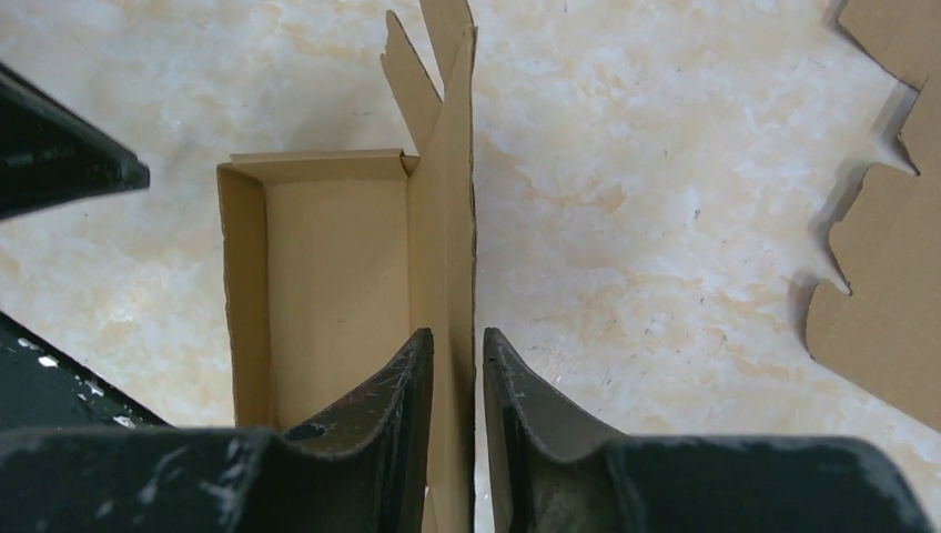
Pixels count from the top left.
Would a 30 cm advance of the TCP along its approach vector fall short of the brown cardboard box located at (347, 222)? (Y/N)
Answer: N
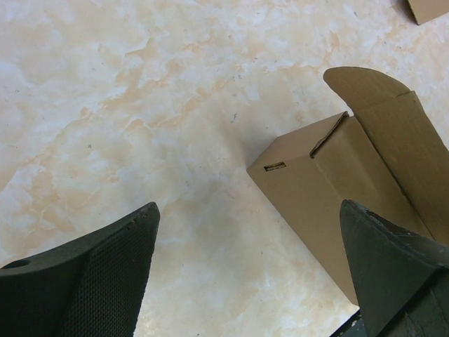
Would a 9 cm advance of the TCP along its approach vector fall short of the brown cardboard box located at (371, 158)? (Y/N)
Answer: N
